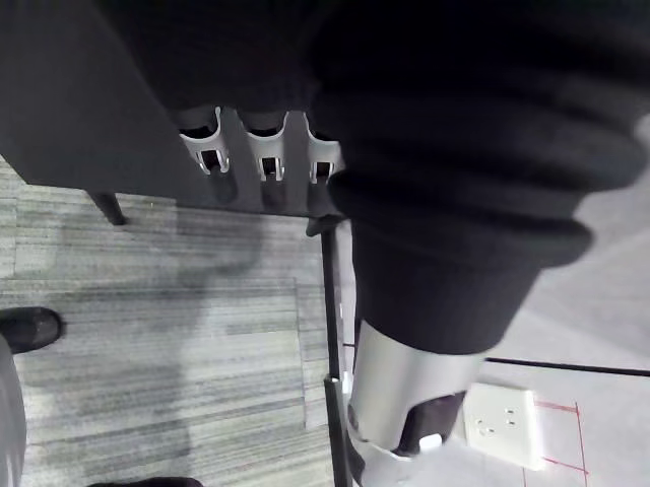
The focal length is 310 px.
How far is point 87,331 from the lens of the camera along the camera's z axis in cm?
51.1

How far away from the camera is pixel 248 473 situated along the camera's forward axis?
22.92 inches

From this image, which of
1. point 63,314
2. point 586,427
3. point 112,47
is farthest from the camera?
point 63,314

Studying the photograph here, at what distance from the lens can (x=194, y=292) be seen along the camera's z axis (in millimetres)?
595

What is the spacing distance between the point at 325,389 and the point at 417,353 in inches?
26.58

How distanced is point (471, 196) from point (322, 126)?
30 mm

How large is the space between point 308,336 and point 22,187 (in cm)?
57.7

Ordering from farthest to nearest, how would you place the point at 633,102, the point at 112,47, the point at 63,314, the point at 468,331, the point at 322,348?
the point at 322,348 → the point at 63,314 → the point at 112,47 → the point at 468,331 → the point at 633,102

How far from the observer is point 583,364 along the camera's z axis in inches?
11.38

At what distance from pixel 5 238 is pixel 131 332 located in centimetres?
24.0

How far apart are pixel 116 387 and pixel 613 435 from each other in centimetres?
66.2

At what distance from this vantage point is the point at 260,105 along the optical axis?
7.3cm

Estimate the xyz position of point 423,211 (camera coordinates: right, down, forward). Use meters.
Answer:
(0.015, -0.007, 0.052)

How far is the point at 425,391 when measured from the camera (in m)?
0.078

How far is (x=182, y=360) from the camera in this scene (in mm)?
565

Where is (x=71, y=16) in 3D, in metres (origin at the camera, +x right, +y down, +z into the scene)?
(-0.129, -0.117, 0.148)

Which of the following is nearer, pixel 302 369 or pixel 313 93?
pixel 313 93

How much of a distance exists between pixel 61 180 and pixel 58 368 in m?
0.354

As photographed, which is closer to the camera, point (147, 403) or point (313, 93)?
point (313, 93)

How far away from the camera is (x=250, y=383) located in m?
0.612

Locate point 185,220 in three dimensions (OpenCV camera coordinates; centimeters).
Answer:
(-29.5, -6.6, 61.1)

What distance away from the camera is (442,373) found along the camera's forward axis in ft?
0.240
